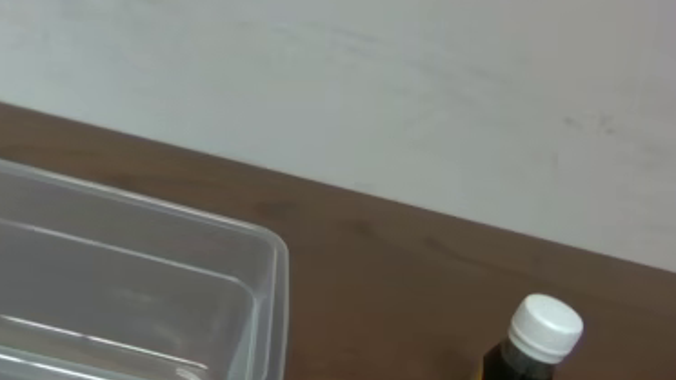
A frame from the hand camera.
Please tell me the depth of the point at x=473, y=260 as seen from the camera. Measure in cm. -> 57.9cm
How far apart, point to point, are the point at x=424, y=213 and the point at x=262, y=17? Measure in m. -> 0.261m
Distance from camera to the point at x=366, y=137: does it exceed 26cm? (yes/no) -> yes
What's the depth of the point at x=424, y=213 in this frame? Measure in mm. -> 643mm
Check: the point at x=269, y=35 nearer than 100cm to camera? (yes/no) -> yes
